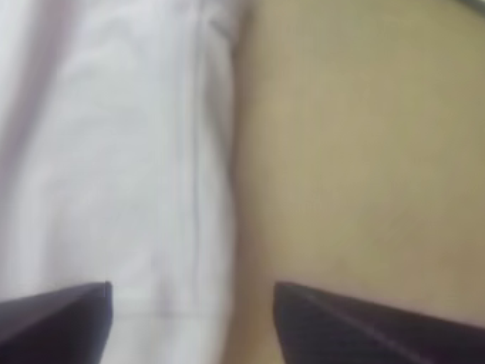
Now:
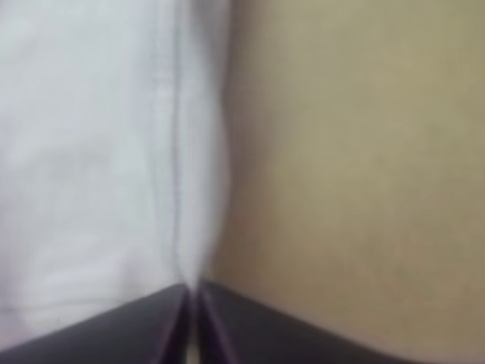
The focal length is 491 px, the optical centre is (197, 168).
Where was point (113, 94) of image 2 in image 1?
[149, 160]
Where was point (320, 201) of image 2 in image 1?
[304, 233]
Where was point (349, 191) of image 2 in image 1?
[325, 225]
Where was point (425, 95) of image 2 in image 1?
[383, 149]
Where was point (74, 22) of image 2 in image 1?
[117, 104]
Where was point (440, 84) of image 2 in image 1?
[395, 140]
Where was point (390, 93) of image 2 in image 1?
[355, 149]
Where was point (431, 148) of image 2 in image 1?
[388, 189]
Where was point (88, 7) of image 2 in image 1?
[128, 93]
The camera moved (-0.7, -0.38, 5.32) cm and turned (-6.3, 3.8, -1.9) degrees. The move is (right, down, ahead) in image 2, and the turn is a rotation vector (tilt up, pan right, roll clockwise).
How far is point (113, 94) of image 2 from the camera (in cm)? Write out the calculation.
Match in image 1: (149, 160)
Lens distortion: small
Corrected for the turn = (149, 160) rotated by (6.3, -3.8, 1.9) degrees = (117, 103)
Shift in y = 103 - 94 = 9 px, too small to triangulate
Depth by eye ≈ 15.4 cm
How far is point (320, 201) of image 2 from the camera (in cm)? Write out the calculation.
Match in image 1: (304, 233)
Lens distortion: small
Corrected for the turn = (304, 233) rotated by (6.3, -3.8, 1.9) degrees = (268, 181)
Shift in x = 268 - 320 = -52 px
Pixels from centre = 268 - 197 = 71 px
Depth = (focal length · move right - pixels from centre · move ahead) / shift = (491 · (-0.7) - 71 · 5.32) / (-52) = (-343.7 - 377.72) / (-52) = -721.42 / (-52) = 13.9 cm
